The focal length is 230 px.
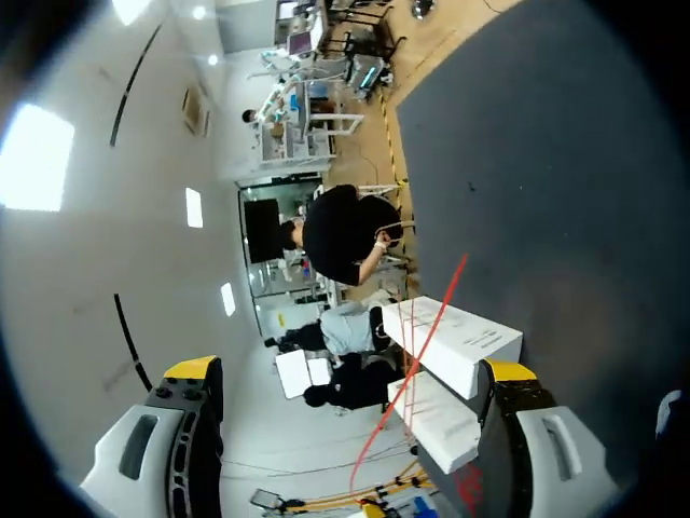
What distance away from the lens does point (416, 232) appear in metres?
0.504

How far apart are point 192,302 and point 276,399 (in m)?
2.128

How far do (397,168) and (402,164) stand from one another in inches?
4.78

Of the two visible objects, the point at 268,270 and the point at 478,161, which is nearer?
the point at 478,161

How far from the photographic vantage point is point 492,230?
292 millimetres

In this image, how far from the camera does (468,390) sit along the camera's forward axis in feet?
0.738

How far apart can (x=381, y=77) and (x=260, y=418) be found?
188.39 inches

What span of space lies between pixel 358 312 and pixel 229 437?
2962mm

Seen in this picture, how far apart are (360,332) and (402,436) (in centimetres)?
199.4

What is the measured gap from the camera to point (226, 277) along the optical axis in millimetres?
4461

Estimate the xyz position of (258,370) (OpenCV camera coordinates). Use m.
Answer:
(-2.009, 2.314, 4.262)

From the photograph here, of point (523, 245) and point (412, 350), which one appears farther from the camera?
point (412, 350)

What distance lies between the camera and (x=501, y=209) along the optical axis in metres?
0.266

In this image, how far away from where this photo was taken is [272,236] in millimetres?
2154

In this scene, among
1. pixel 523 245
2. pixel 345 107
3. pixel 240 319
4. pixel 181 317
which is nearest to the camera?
pixel 523 245

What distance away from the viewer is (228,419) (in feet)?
8.706

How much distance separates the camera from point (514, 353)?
243 mm

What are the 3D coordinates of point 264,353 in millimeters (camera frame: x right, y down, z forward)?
(-2129, 2210, 5040)

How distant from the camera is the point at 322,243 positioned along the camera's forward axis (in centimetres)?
126.4

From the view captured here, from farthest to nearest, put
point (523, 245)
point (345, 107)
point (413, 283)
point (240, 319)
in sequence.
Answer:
point (240, 319), point (345, 107), point (413, 283), point (523, 245)

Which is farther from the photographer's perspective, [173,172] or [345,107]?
[345,107]

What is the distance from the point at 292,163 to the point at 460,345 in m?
4.912

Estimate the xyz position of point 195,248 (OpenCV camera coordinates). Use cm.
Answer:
(-249.0, -24.4, 303.7)
